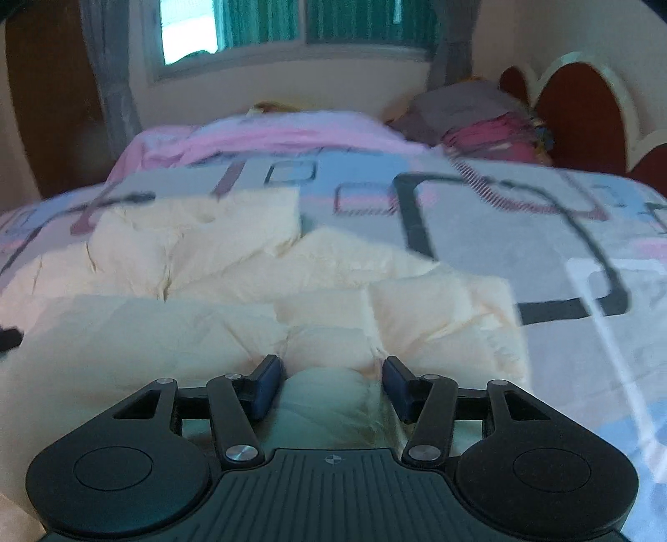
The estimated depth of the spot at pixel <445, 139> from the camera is 103.0 centimetres.
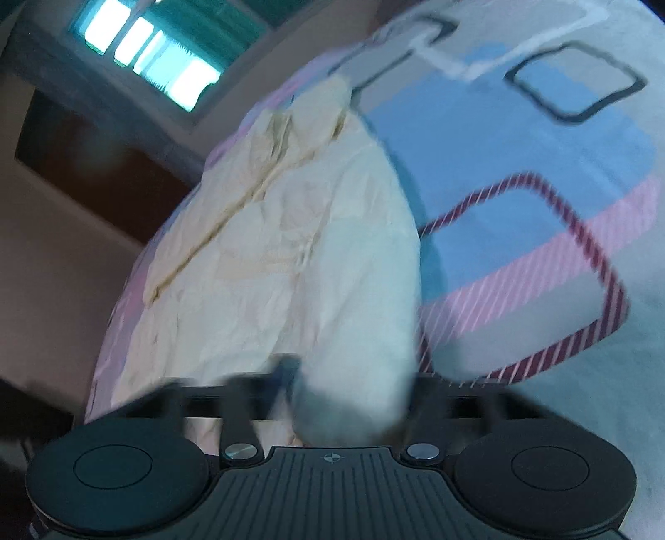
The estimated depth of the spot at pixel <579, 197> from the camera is 12.9 centimetres.
